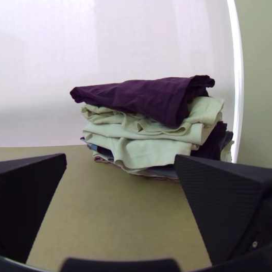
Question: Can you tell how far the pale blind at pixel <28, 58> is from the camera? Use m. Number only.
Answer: 0.533

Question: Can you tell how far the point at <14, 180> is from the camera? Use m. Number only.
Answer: 0.054

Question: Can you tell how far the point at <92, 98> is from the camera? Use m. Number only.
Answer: 0.376

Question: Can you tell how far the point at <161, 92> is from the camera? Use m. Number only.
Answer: 0.282

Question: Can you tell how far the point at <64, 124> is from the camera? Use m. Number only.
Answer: 0.633

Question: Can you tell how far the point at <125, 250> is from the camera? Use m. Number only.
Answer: 0.196

